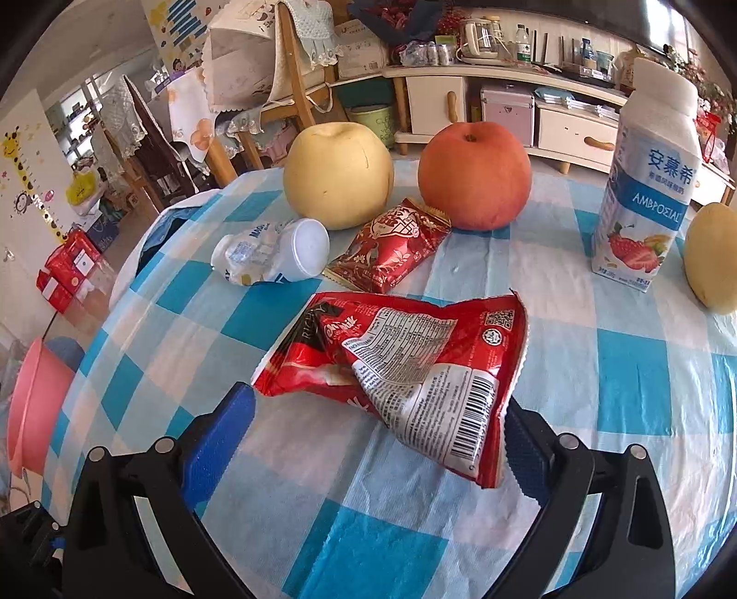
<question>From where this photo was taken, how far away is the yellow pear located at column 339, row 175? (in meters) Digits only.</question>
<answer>0.160</answer>
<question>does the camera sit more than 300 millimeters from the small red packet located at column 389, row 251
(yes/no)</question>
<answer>No.</answer>
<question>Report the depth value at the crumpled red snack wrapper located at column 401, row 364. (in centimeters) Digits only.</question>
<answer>10.4</answer>
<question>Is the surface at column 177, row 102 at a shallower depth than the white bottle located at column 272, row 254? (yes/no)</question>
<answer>No.</answer>
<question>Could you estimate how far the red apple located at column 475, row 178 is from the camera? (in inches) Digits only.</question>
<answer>5.5</answer>
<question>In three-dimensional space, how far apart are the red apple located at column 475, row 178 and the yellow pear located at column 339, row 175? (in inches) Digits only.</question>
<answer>3.2</answer>
